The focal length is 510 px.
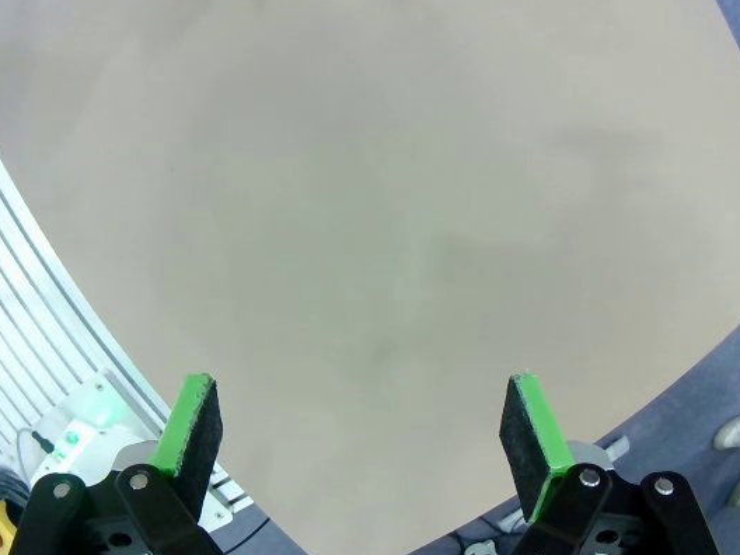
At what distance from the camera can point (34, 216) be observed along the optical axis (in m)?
0.356

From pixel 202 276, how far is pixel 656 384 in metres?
0.421

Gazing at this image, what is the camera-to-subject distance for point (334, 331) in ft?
1.296

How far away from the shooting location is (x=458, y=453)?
0.433 m

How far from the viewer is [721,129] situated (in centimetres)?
37.5

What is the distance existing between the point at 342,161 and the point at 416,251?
0.087 meters

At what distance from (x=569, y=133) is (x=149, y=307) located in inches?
14.12

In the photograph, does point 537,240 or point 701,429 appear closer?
point 537,240

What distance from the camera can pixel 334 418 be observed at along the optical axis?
415 mm

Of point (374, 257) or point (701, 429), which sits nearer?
point (374, 257)

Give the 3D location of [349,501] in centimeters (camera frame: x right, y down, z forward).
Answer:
(-1.8, 20.5, 43.9)

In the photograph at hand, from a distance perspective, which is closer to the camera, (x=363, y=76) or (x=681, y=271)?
(x=363, y=76)

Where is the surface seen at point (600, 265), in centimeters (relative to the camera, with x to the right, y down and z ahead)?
(19.2, -0.9, 39.7)

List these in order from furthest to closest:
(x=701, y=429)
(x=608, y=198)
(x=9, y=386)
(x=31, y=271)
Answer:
(x=701, y=429), (x=9, y=386), (x=31, y=271), (x=608, y=198)

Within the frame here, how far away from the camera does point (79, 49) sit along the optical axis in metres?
0.326

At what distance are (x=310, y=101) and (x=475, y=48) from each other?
129 mm

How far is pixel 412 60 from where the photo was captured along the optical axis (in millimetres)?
348

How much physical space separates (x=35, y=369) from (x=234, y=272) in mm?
365

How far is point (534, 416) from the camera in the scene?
0.110 metres

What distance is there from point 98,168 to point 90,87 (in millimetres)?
65

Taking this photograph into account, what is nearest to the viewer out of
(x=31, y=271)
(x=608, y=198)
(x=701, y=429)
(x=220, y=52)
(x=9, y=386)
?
(x=220, y=52)

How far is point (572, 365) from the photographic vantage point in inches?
16.47

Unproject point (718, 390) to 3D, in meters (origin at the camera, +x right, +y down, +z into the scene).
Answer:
(1.193, 0.395, 1.442)
